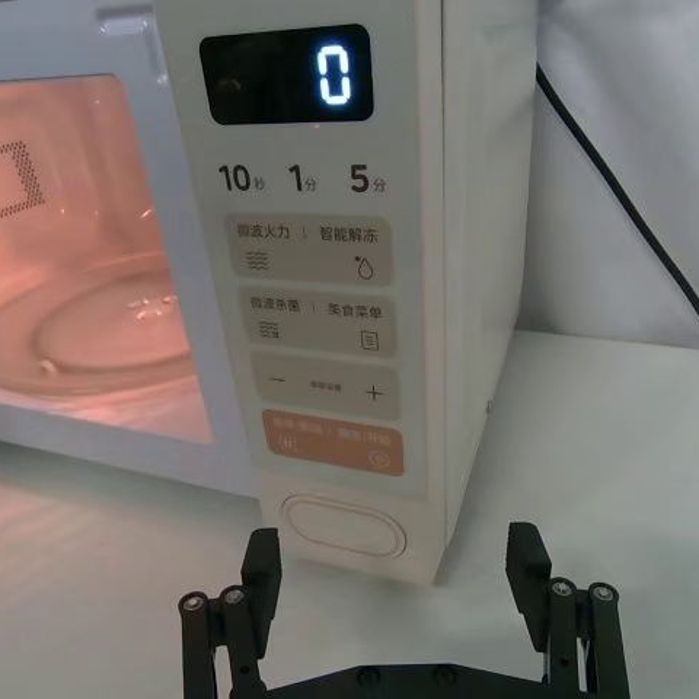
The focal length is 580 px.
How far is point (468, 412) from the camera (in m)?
0.272
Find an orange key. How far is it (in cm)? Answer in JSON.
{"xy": [334, 441], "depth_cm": 22.6}
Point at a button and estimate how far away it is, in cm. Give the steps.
Location: (342, 529)
Edge pixels: (281, 512), (405, 541)
Size in pixels = √((405 − 281)² + (541 − 512)²) = 127 px
Real size ≈ 5.8 cm
Depth = focal length × real size / size in pixels = 580 × 5.8 / 127 = 26.5 cm
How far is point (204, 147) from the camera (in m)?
0.182
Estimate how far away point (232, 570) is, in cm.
28.7
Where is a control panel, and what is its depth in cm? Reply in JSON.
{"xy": [325, 291], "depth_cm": 19.3}
